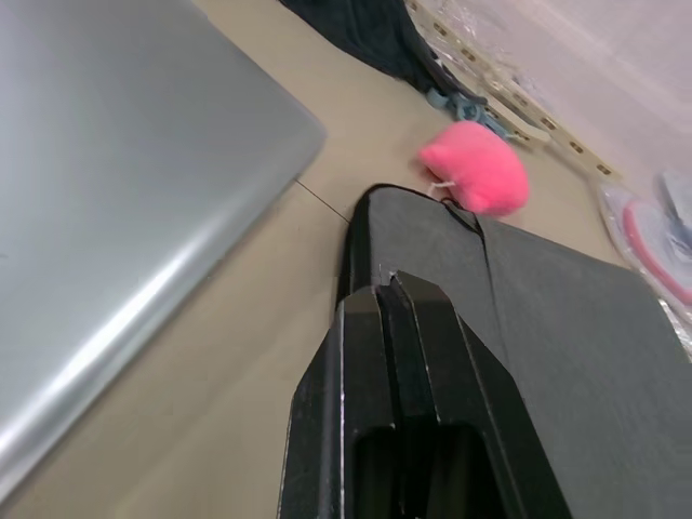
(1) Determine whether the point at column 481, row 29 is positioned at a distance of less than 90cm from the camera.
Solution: yes
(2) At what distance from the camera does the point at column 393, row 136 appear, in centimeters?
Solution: Maybe 39.6cm.
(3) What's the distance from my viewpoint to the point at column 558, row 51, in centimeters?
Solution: 69.1cm, roughly.
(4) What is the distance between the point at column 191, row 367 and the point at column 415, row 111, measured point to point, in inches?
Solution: About 14.0in apart.
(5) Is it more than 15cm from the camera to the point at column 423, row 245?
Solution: yes
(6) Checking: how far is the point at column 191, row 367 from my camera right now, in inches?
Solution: About 7.5in.
